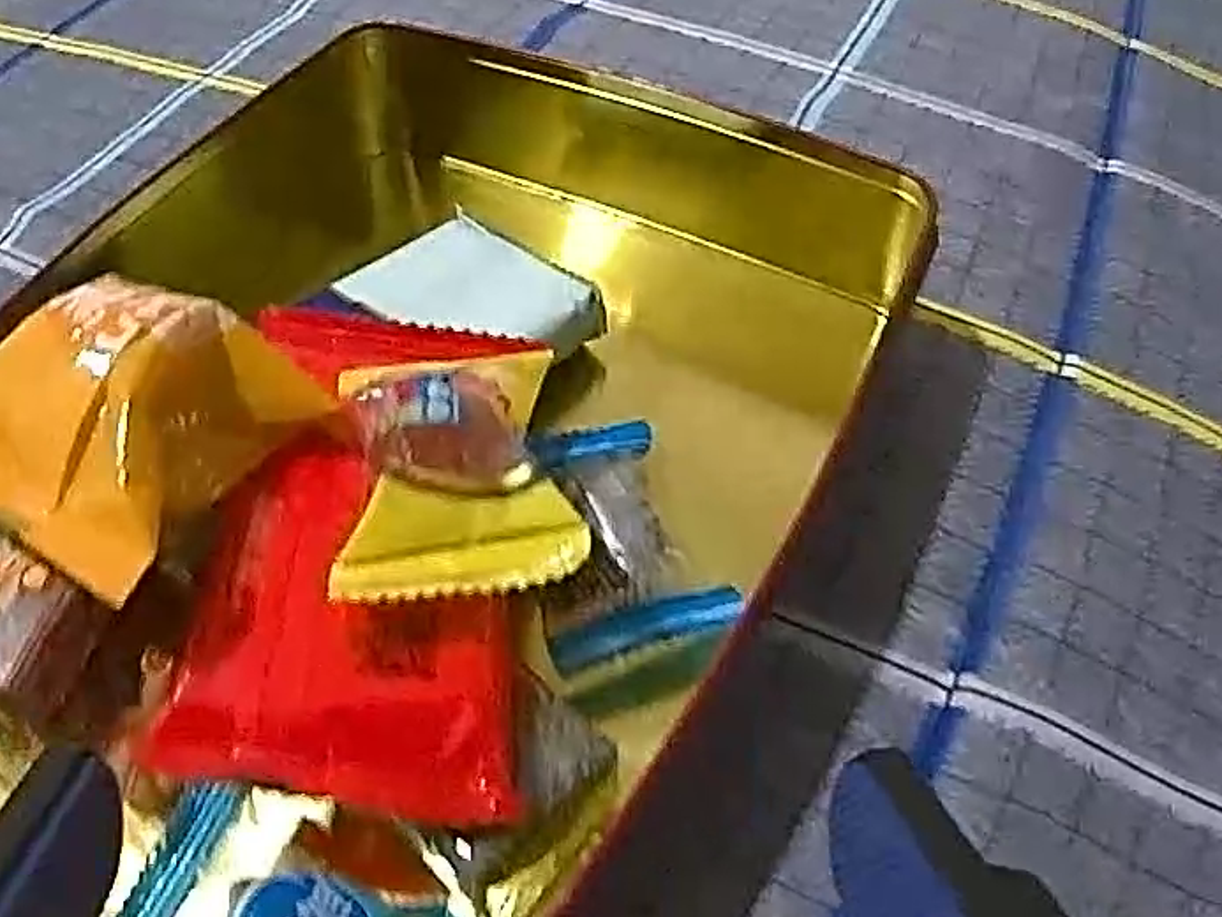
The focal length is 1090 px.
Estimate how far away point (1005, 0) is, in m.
0.39
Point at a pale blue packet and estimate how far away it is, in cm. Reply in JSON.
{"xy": [484, 290], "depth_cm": 26.3}
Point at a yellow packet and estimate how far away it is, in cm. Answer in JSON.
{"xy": [464, 554], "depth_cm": 17.3}
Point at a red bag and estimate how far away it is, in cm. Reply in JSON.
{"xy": [330, 665], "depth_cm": 17.4}
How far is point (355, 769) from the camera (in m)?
0.17
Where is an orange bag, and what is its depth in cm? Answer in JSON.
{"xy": [103, 438], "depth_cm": 17.0}
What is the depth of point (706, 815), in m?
0.20
